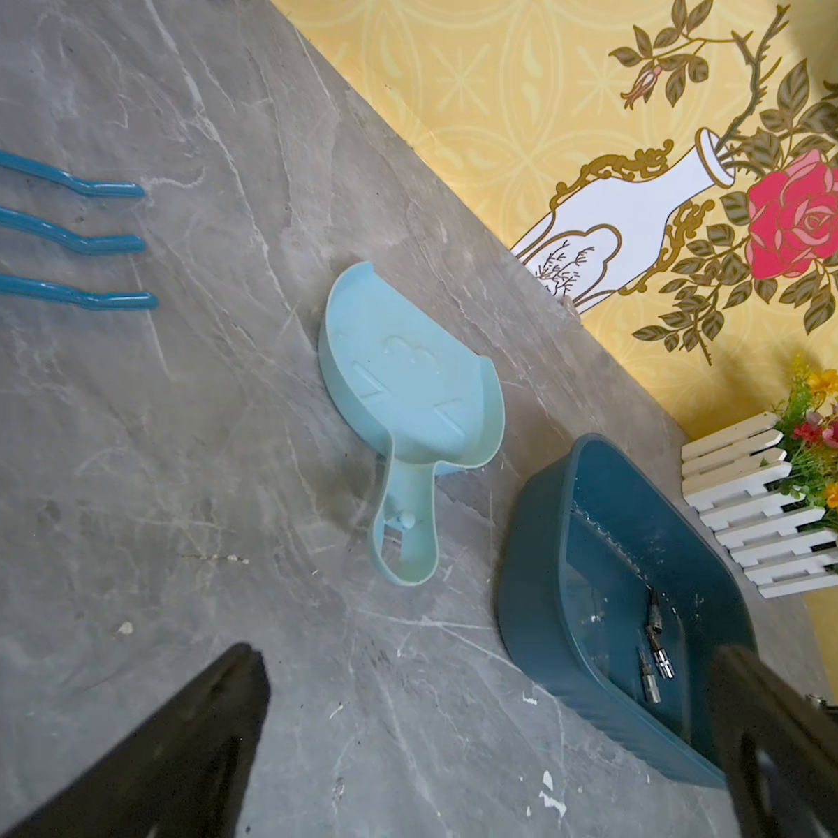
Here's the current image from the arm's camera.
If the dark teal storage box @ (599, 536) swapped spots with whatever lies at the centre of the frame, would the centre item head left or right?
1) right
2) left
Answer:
1) right
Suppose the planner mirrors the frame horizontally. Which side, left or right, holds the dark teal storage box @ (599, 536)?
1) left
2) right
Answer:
1) left
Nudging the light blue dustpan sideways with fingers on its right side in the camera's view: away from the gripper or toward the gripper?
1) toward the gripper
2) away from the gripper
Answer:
2) away from the gripper
